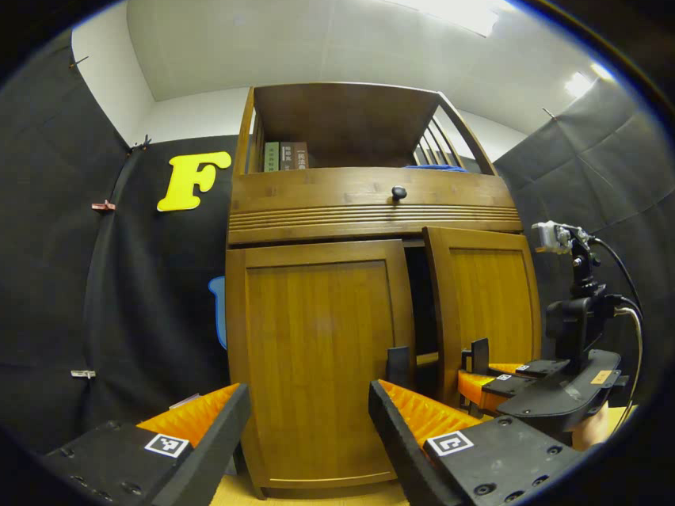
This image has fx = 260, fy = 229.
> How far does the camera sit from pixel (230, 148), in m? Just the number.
0.962
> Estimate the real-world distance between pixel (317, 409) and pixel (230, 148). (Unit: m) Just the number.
1.121
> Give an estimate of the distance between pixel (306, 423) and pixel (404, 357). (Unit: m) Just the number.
0.187
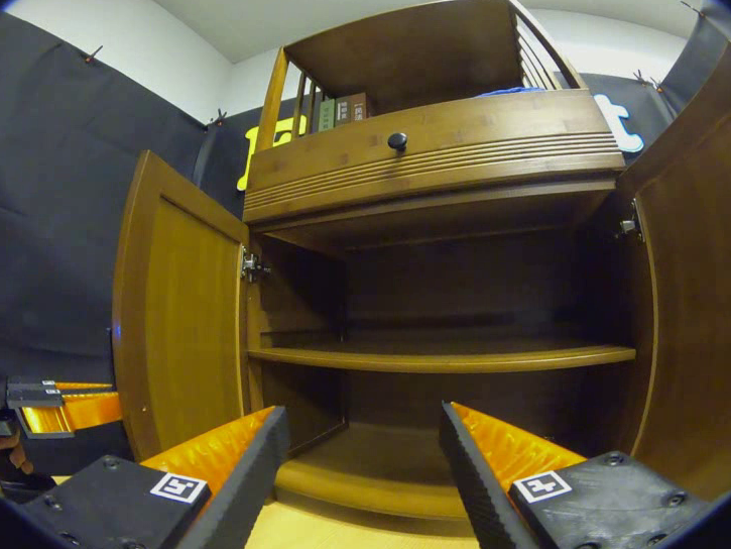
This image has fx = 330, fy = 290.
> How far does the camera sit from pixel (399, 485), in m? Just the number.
0.450
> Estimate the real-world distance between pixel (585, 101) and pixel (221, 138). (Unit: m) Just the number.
1.242
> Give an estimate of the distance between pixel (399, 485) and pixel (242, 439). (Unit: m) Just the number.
0.494
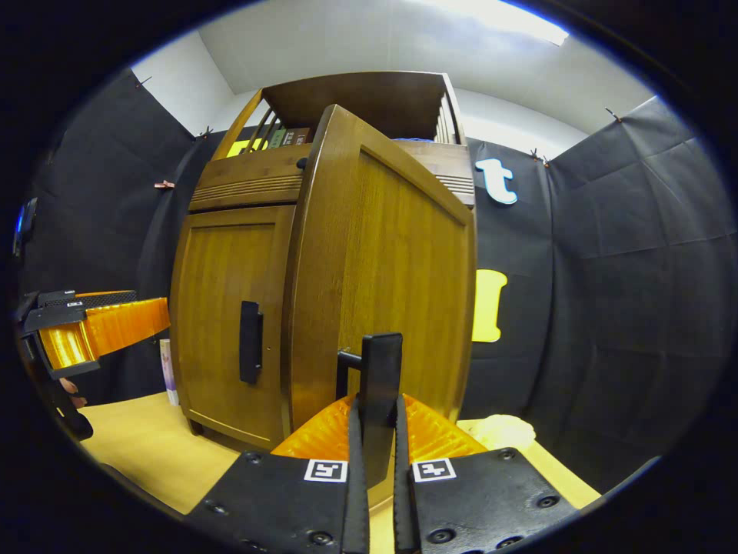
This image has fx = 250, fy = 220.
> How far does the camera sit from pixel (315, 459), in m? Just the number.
0.064
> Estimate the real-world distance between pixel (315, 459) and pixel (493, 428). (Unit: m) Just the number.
0.597
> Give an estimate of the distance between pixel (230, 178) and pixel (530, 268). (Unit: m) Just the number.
1.090
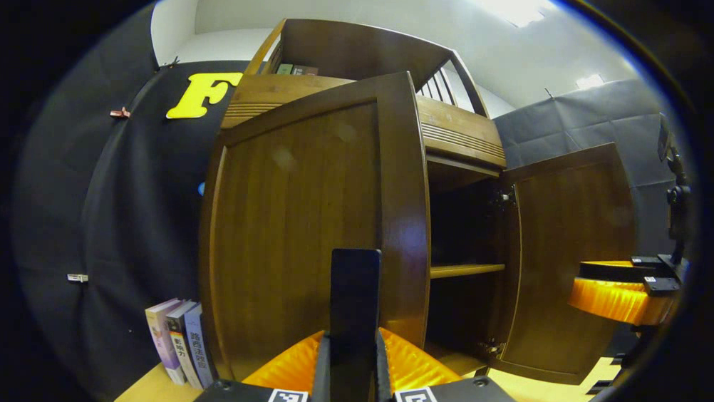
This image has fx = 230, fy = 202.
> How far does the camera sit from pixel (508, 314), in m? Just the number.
0.346
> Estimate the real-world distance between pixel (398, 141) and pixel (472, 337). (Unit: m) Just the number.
0.578
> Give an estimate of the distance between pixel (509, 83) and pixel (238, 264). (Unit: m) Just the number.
2.993
